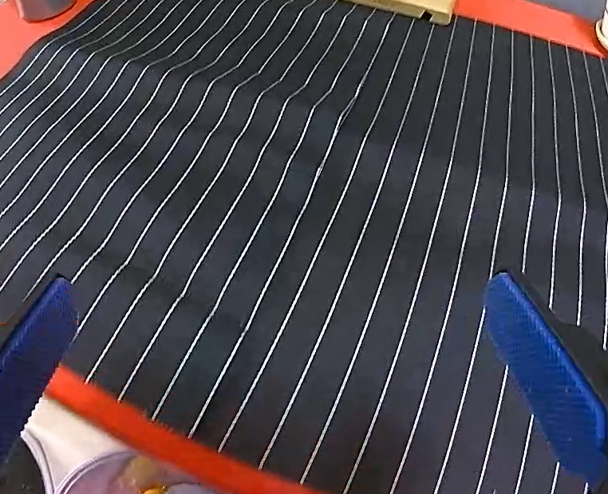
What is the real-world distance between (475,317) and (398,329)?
0.04 metres

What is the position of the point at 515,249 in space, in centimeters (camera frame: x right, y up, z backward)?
(13.0, -0.6, -28.4)

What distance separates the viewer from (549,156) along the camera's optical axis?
32.8cm

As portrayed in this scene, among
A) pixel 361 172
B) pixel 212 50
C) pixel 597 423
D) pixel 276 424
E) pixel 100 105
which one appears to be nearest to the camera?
pixel 597 423

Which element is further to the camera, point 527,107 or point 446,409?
point 527,107

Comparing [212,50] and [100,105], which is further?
[212,50]

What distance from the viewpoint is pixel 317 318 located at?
25.9 centimetres

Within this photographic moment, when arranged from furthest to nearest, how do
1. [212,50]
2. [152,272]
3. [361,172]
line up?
1. [212,50]
2. [361,172]
3. [152,272]

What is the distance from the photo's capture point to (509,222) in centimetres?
29.5

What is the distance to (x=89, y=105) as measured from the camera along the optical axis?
0.34m

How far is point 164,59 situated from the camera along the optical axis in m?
0.37

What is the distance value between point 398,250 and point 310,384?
0.09m

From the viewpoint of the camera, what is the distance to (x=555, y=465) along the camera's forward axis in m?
0.21

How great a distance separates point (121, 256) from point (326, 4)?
319 millimetres

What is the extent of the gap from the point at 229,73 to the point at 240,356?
225 mm

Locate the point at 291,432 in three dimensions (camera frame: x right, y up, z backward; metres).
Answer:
(-0.005, -0.090, -0.224)

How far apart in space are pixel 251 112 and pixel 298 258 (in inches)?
4.73

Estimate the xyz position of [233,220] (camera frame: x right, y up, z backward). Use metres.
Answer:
(-0.042, 0.015, -0.291)

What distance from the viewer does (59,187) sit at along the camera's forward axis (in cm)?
29.9

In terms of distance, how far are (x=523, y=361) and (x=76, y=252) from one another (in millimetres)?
253

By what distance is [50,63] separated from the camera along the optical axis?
0.37 meters

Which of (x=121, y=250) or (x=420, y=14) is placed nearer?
(x=121, y=250)

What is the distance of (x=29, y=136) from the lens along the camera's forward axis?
323 millimetres
